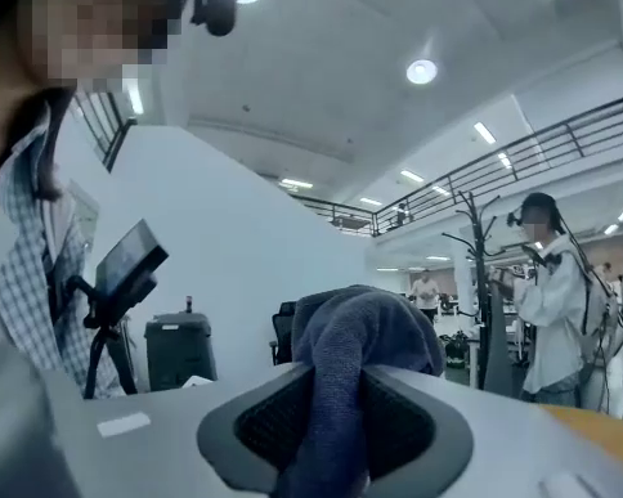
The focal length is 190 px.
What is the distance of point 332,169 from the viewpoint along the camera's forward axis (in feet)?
18.491

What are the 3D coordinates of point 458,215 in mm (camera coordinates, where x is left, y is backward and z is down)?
(-2603, -2889, -670)

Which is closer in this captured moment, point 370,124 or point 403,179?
point 370,124

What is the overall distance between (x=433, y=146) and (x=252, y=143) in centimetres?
459.0

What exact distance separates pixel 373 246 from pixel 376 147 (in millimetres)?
2620

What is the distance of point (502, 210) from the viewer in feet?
7.339

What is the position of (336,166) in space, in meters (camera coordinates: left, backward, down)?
(-0.685, -5.508, -2.422)

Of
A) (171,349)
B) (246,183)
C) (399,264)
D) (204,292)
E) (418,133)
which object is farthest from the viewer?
(399,264)

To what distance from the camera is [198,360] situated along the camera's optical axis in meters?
1.424

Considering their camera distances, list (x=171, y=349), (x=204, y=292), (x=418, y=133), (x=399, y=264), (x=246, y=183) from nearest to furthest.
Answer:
(x=171, y=349) → (x=204, y=292) → (x=246, y=183) → (x=418, y=133) → (x=399, y=264)

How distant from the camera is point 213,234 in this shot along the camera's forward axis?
2.230m

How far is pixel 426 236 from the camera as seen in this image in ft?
11.866

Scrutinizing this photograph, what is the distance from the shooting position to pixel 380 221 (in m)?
5.339

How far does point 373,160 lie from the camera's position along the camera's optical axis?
5.006 meters

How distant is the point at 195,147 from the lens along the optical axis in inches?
94.08

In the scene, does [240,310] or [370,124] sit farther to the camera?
[370,124]

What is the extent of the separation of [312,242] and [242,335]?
155.4 cm

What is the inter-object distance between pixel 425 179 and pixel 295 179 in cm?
406.8

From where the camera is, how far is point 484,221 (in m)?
2.637

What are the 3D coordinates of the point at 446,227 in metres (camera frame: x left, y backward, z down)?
(-2.529, -3.173, -0.476)

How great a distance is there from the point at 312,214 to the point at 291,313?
150.6cm

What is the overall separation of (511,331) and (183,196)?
3.584 meters
